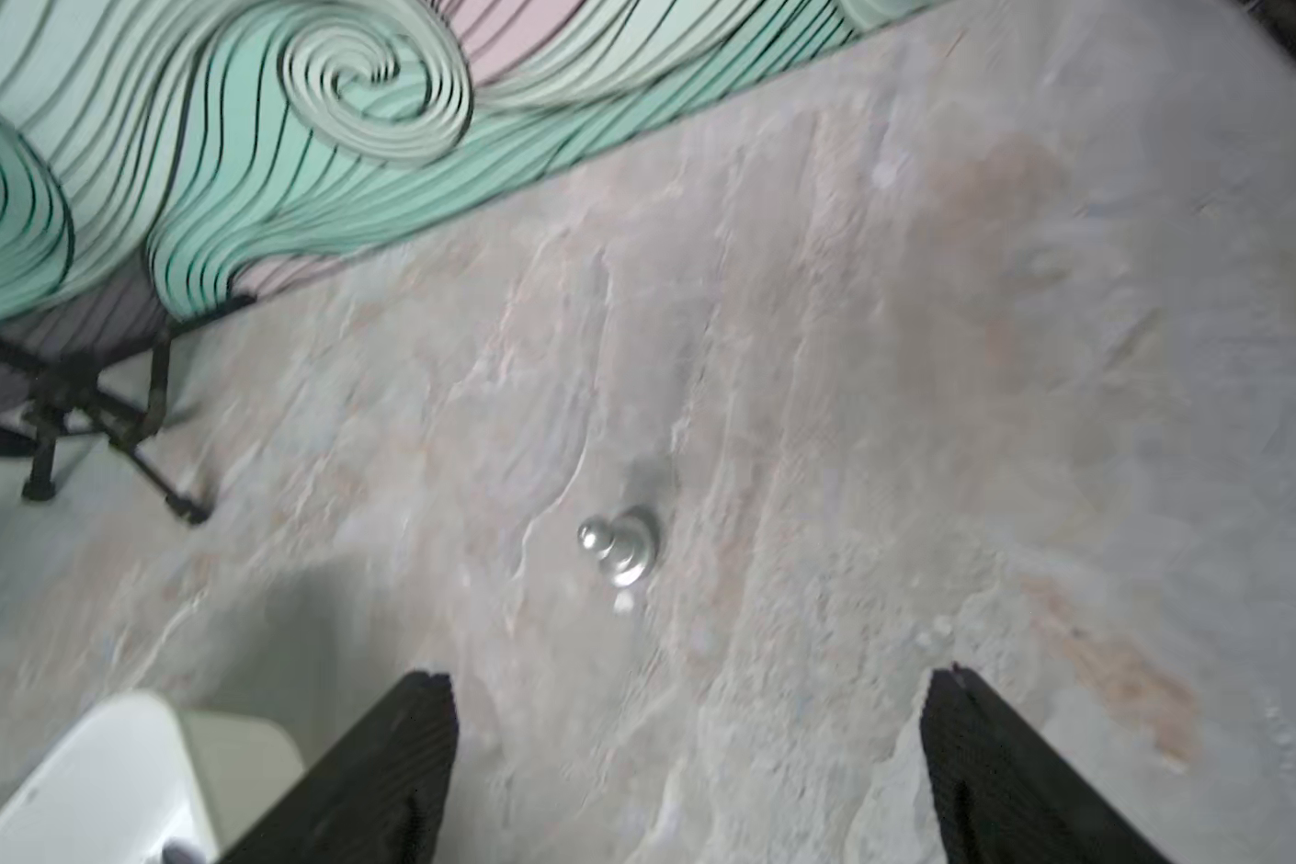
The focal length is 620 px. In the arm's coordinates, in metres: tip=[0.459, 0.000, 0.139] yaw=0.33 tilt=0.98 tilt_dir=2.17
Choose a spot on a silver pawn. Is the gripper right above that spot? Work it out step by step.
Silver pawn: at (619, 546)
Going straight down, the gripper lands at: (833, 694)
Error right in the picture ≈ -0.077 m
Error up in the picture ≈ 0.049 m
Picture right, in the arm's axes = (cos(yaw), sin(yaw)) = (cos(0.33), sin(0.33)) = (0.946, 0.324)
Picture up, in the arm's axes = (-sin(yaw), cos(yaw)) = (-0.324, 0.946)
Move = error right · picture right + error up · picture up = -0.077 · (0.946, 0.324) + 0.049 · (-0.324, 0.946) = (-0.089, 0.021) m
Target = tip + move = (0.459, 0.000) + (-0.089, 0.021) = (0.370, 0.021) m
Distance to move = √((-0.089)² + 0.021²) = 0.091 m
Lined up (within 0.02 m)? 0.091 ≥ 0.02, so no
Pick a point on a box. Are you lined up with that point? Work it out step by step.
Box: at (96, 790)
Going straight down, the gripper lands at: (833, 694)
Error right in the picture ≈ -0.327 m
Error up in the picture ≈ -0.041 m
Picture right, in the arm's axes = (cos(yaw), sin(yaw)) = (cos(0.33), sin(0.33)) = (0.946, 0.324)
Picture up, in the arm's axes = (-sin(yaw), cos(yaw)) = (-0.324, 0.946)
Move = error right · picture right + error up · picture up = -0.327 · (0.946, 0.324) + (-0.041) · (-0.324, 0.946) = (-0.296, -0.145) m
Target = tip + move = (0.459, 0.000) + (-0.296, -0.145) = (0.163, -0.145) m
Distance to move = √((-0.296)² + (-0.145)²) = 0.330 m
Lined up (within 0.02 m)? 0.330 ≥ 0.02, so no
